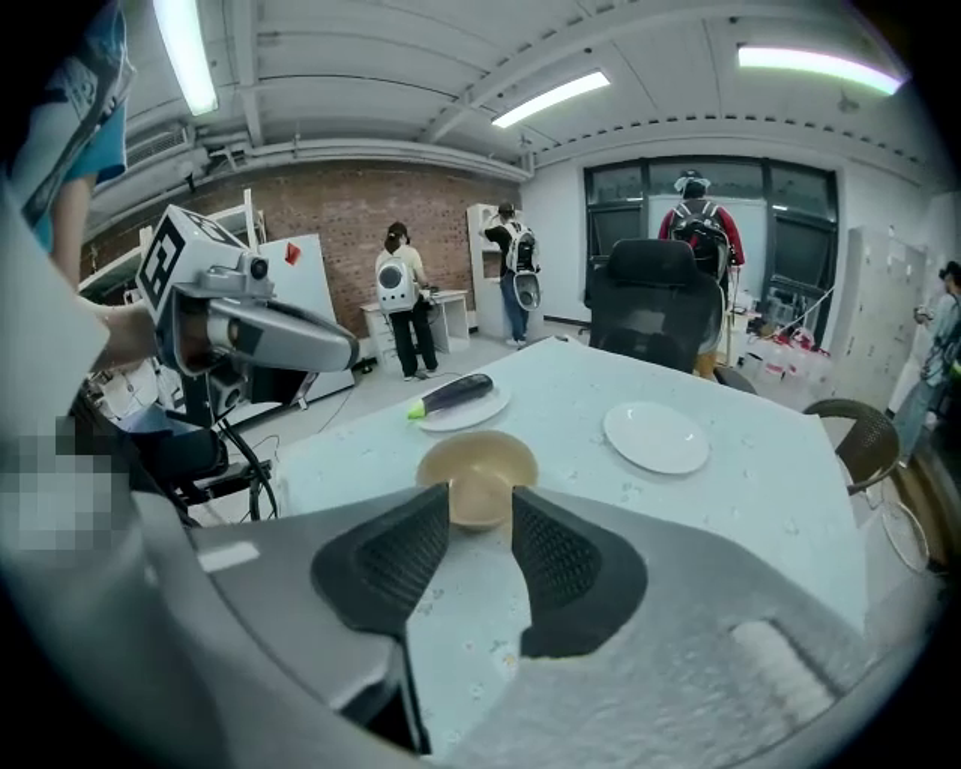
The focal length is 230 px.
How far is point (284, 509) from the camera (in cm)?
20.7
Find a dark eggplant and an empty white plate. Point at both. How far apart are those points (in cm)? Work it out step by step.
Dark eggplant: at (455, 395), depth ≈ 37.2 cm
Empty white plate: at (655, 437), depth ≈ 26.3 cm
Gap in the image plane ≈ 28.9 cm
Depth gap = 37.2 − 26.3 = 10.9 cm
Straight-line distance = √(gap in the image plane² + depth gap²) = √(28.9² + 10.9²) = 30.9 cm
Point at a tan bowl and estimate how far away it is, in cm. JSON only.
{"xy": [478, 466], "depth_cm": 24.6}
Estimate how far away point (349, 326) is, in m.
2.504
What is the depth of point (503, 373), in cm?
49.6
